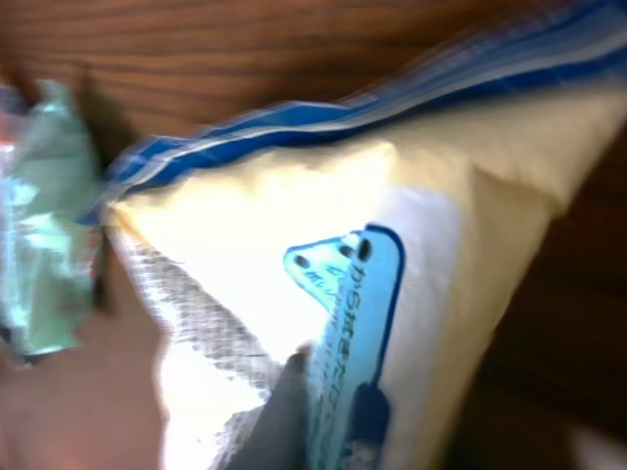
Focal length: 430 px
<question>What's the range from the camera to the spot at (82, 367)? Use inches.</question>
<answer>10.4 inches</answer>
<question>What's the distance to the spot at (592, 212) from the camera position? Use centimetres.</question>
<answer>7.2 centimetres</answer>
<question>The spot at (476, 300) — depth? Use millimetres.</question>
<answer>68 millimetres</answer>
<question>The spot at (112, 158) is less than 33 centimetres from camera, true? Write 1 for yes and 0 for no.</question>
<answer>1</answer>
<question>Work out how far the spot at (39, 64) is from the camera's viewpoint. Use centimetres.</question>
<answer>22.2 centimetres</answer>
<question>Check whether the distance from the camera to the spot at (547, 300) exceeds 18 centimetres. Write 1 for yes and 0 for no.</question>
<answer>0</answer>
